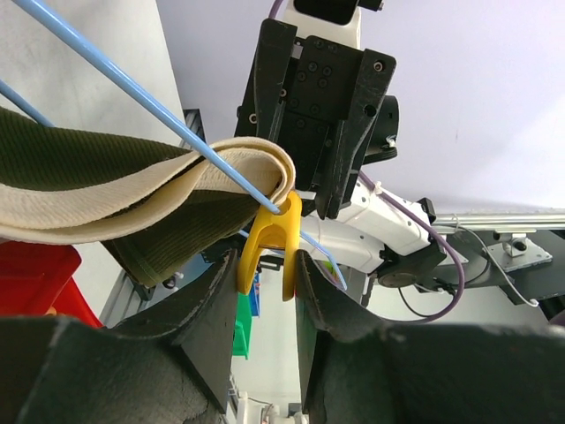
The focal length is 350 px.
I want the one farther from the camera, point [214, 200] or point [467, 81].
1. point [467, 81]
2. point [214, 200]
1. point [467, 81]
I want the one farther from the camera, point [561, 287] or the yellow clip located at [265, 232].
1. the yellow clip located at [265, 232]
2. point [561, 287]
2. point [561, 287]
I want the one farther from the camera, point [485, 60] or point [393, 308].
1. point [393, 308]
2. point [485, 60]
1. point [393, 308]
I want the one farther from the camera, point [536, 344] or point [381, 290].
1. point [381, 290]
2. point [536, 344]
1. point [381, 290]
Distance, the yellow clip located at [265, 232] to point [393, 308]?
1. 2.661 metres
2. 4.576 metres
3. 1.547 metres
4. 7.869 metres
1. 2.661 metres
